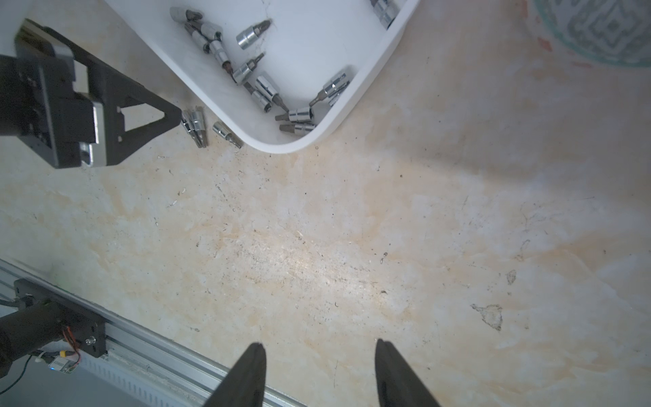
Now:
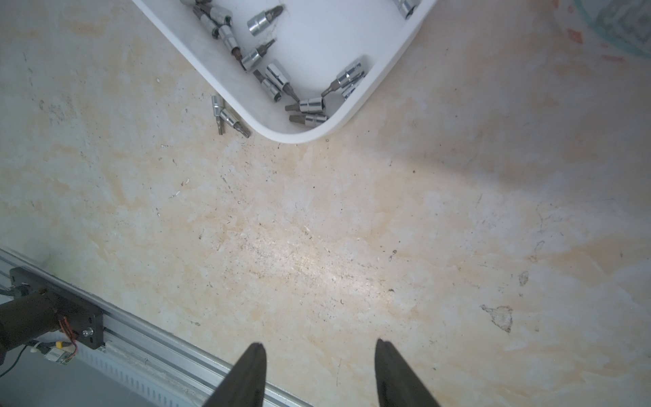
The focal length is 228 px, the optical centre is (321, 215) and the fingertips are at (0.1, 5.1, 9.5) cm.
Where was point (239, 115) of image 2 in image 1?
[229, 128]
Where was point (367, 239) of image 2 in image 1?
[359, 242]
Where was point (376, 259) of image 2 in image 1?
[368, 262]
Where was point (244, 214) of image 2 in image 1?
[239, 221]
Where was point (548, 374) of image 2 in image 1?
[539, 371]
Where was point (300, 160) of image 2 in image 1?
[291, 167]
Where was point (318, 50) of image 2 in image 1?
[305, 62]
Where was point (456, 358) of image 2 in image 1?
[449, 357]
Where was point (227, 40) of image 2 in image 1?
[218, 55]
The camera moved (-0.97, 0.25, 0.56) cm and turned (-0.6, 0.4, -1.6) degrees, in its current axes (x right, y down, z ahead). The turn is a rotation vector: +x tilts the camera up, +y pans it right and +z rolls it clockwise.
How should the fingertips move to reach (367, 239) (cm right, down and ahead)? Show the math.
In image 1: (359, 242)
Lens distortion: small, but non-square pixels can throw off triangulation
Estimated depth ≈ 21.9 cm
Right of the camera = (x - centre x) * depth / focal length = (367 - 321) * 21.9 / 228 = 4.4 cm
Down from the camera = (y - centre y) * depth / focal length = (239 - 215) * 21.9 / 228 = 2.3 cm
Offset = (right, down, depth) - fingertips = (4.4, 2.3, 21.9) - (0.1, 5.1, 9.5) = (4.3, -2.8, 12.4) cm
Would closing now pinch that exact spot? no
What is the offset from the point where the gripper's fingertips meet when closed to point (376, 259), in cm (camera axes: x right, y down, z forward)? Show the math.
In image 1: (368, 262)
Lens distortion: small
Corrected for the turn = (368, 262) rotated by (0.6, -0.4, 1.6) degrees = (365, 261)
Parallax in x = 365 - 376 = -11 px
Pixels from centre = 365 - 321 = 44 px
Depth = (focal length * move right - pixels from centre * move ahead) / parallax = (228 * (-0.97) - 44 * 0.56) / (-11) = (-221.16 - 24.64) / (-11) = -245.8 / (-11) = 22.3 cm
Right of the camera ≈ 5.4 cm
Down from the camera ≈ 4.0 cm
Offset = (right, down, depth) - fingertips = (5.4, 4.0, 22.3) - (0.1, 5.1, 9.5) = (5.3, -1.1, 12.8) cm
Would closing now pinch that exact spot? no
